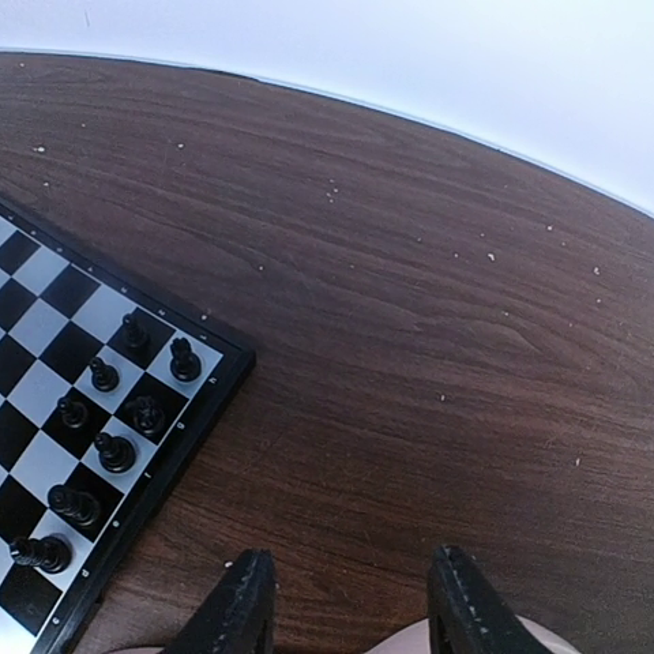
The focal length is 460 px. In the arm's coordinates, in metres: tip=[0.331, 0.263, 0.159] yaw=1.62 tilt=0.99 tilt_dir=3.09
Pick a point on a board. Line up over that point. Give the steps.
Board: at (15, 330)
Where the gripper would land: (308, 582)
Gap right in the image ≈ -0.190 m
Gap up in the image ≈ 0.124 m
Image right, in the arm's axes = (cos(yaw), sin(yaw)) = (cos(1.62), sin(1.62)) = (-0.049, 0.999)
Image up, in the arm's axes = (-sin(yaw), cos(yaw)) = (-0.999, -0.049)
Move = gap right * image right + gap up * image up = -0.190 * (-0.049, 0.999) + 0.124 * (-0.999, -0.049) = (-0.115, -0.196) m
New position = tip + move = (0.331, 0.263) + (-0.115, -0.196) = (0.216, 0.067) m
Length of the move = sqrt((-0.115)^2 + (-0.196)^2) = 0.227 m
Lined up before moving (within 0.02 m)? 0.227 >= 0.02, so no
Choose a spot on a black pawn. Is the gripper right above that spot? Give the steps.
Black pawn: at (115, 450)
Where the gripper would land: (308, 582)
Gap right in the image ≈ -0.101 m
Gap up in the image ≈ 0.056 m
Image right, in the arm's axes = (cos(yaw), sin(yaw)) = (cos(1.62), sin(1.62)) = (-0.049, 0.999)
Image up, in the arm's axes = (-sin(yaw), cos(yaw)) = (-0.999, -0.049)
Move = gap right * image right + gap up * image up = -0.101 * (-0.049, 0.999) + 0.056 * (-0.999, -0.049) = (-0.051, -0.104) m
New position = tip + move = (0.331, 0.263) + (-0.051, -0.104) = (0.280, 0.159) m
Length of the move = sqrt((-0.051)^2 + (-0.104)^2) = 0.116 m
Lined up (within 0.02 m)? 0.116 >= 0.02, so no
